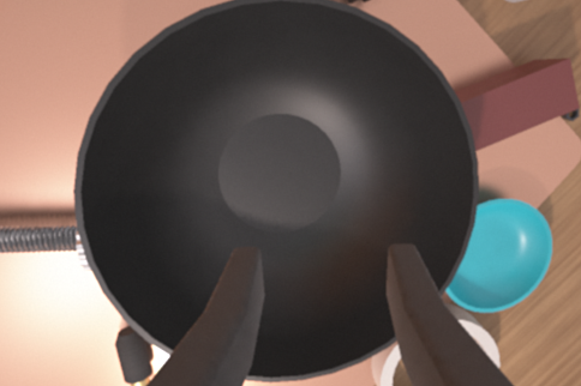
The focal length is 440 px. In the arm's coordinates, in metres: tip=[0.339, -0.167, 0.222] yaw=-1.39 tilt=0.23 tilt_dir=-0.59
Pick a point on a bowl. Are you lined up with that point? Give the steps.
Bowl: at (277, 173)
Spot straight below the gripper: (277, 149)
Offset right in the picture: about -0.001 m
Offset up in the picture: about -0.015 m
Picture right, in the arm's axes = (cos(yaw), sin(yaw)) = (cos(-1.39), sin(-1.39)) = (0.180, -0.984)
Picture up, in the arm's axes = (-sin(yaw), cos(yaw)) = (0.984, 0.180)
Move = offset right * picture right + offset up * picture up = -0.001 * (0.180, -0.984) + (-0.015) * (0.984, 0.180) = (-0.015, -0.002) m
New position = tip + move = (0.339, -0.167) + (-0.015, -0.002) = (0.324, -0.169) m
Length of the move = sqrt((-0.015)^2 + (-0.002)^2) = 0.015 m
Lined up (within 0.02 m)? 0.015 < 0.02, so yes
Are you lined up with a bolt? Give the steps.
Bolt: at (13, 240)
Spot straight below the gripper: (277, 149)
Offset right in the picture: about -0.152 m
Offset up in the picture: about -0.041 m
Picture right, in the arm's axes = (cos(yaw), sin(yaw)) = (cos(-1.39), sin(-1.39)) = (0.180, -0.984)
Picture up, in the arm's axes = (-sin(yaw), cos(yaw)) = (0.984, 0.180)
Move = offset right * picture right + offset up * picture up = -0.152 * (0.180, -0.984) + (-0.041) * (0.984, 0.180) = (-0.068, 0.142) m
New position = tip + move = (0.339, -0.167) + (-0.068, 0.142) = (0.271, -0.025) m
Length of the move = sqrt((-0.068)^2 + 0.142^2) = 0.157 m
Lined up (within 0.02 m)? 0.157 >= 0.02, so no
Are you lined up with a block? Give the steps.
Block: at (519, 100)
Spot straight below the gripper: (277, 149)
Offset right in the picture: about 0.148 m
Offset up in the picture: about 0.030 m
Picture right, in the arm's axes = (cos(yaw), sin(yaw)) = (cos(-1.39), sin(-1.39)) = (0.180, -0.984)
Picture up, in the arm's axes = (-sin(yaw), cos(yaw)) = (0.984, 0.180)
Move = offset right * picture right + offset up * picture up = 0.148 * (0.180, -0.984) + 0.030 * (0.984, 0.180) = (0.056, -0.140) m
New position = tip + move = (0.339, -0.167) + (0.056, -0.140) = (0.395, -0.307) m
Length of the move = sqrt(0.056^2 + (-0.140)^2) = 0.151 m
Lined up (within 0.02 m)? 0.151 >= 0.02, so no
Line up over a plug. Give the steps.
Plug: at (133, 359)
Spot straight below the gripper: (277, 149)
Offset right in the picture: about -0.100 m
Offset up in the picture: about -0.131 m
Picture right, in the arm's axes = (cos(yaw), sin(yaw)) = (cos(-1.39), sin(-1.39)) = (0.180, -0.984)
Picture up, in the arm's axes = (-sin(yaw), cos(yaw)) = (0.984, 0.180)
Move = offset right * picture right + offset up * picture up = -0.100 * (0.180, -0.984) + (-0.131) * (0.984, 0.180) = (-0.147, 0.075) m
New position = tip + move = (0.339, -0.167) + (-0.147, 0.075) = (0.192, -0.092) m
Length of the move = sqrt((-0.147)^2 + 0.075^2) = 0.165 m
Lined up already (within 0.02 m)? 0.165 >= 0.02, so no
